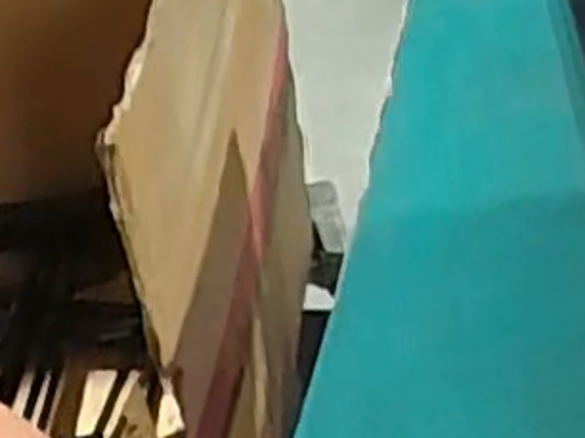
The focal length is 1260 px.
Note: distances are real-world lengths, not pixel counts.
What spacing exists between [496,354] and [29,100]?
1030 mm

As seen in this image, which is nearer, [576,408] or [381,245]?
[576,408]

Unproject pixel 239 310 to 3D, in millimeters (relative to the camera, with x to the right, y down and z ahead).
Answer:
(-48, 84, 1167)

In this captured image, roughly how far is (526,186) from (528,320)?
10.7 centimetres

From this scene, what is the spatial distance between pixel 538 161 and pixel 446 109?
0.252ft

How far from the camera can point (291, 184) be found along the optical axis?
4.932ft

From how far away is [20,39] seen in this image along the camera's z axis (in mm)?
1553

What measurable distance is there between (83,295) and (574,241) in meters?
0.889

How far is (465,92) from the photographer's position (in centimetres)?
86.4

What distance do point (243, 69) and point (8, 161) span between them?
646mm

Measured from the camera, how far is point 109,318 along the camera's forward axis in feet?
5.139

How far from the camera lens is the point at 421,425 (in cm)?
69.6

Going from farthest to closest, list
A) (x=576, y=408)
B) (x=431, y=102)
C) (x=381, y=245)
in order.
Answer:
(x=431, y=102), (x=381, y=245), (x=576, y=408)

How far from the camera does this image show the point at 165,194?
2.786 ft

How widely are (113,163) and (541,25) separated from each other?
33.2 centimetres

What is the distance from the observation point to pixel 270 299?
4.370 ft

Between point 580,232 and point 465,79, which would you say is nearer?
point 580,232

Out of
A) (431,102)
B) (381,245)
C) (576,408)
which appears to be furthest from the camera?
(431,102)

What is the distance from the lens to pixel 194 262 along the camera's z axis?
932 mm

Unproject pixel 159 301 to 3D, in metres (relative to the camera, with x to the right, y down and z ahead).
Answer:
(-0.088, 0.055, 0.855)

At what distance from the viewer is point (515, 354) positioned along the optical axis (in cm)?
72.6

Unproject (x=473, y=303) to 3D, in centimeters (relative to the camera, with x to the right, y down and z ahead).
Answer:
(10.8, 5.1, 75.3)
